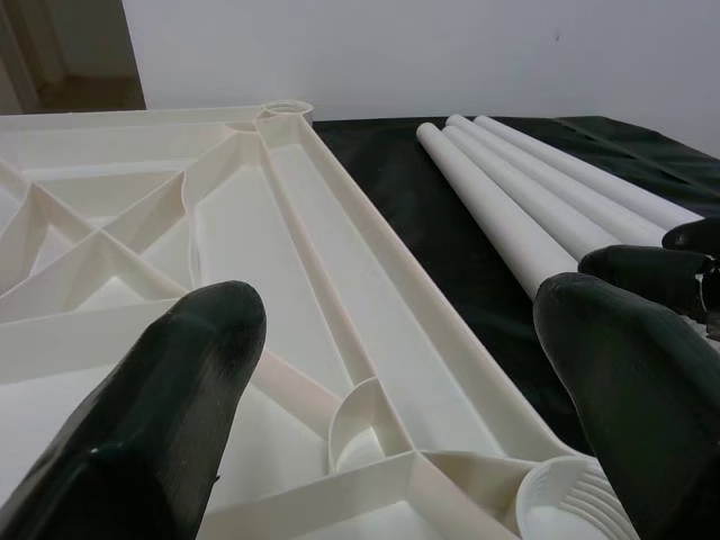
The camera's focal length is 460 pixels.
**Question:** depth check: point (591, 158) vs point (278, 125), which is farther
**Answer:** point (591, 158)

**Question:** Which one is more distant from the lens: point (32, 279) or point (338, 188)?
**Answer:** point (338, 188)

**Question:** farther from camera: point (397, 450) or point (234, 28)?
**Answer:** point (234, 28)

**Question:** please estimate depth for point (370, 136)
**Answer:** 50.5 cm

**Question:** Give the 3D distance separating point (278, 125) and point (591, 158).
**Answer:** 33.8 cm

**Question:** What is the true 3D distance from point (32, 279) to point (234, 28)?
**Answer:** 31.1 cm

